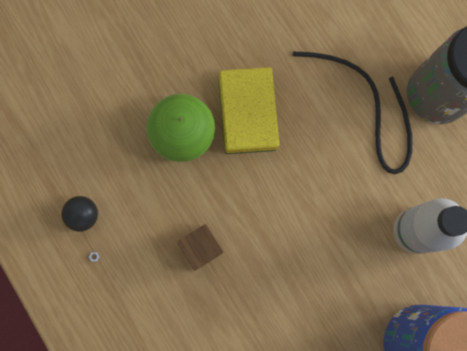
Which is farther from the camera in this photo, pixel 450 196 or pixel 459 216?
pixel 450 196

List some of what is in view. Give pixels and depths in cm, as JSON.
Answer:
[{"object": "sponge", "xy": [248, 110], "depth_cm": 74.9}, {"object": "bottle", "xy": [431, 227], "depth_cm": 66.7}]

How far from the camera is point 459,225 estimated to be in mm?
647

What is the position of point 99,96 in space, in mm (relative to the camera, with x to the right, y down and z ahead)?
(-158, -93, 768)

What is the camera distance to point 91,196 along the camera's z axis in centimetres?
74.8

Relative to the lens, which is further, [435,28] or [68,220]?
[435,28]

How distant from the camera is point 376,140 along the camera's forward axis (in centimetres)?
77.6

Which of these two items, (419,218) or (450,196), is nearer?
(419,218)

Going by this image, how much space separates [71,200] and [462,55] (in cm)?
43.8

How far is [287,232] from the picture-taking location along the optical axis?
755 millimetres

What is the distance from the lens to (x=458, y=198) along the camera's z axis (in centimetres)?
77.5

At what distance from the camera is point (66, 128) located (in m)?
0.760

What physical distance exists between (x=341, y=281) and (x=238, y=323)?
0.128 m

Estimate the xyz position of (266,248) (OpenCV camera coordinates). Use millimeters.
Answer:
(38, 84, 751)

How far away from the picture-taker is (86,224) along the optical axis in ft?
2.334

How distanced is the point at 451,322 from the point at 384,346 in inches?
5.30

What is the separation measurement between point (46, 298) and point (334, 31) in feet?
1.517

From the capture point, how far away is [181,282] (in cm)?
73.8
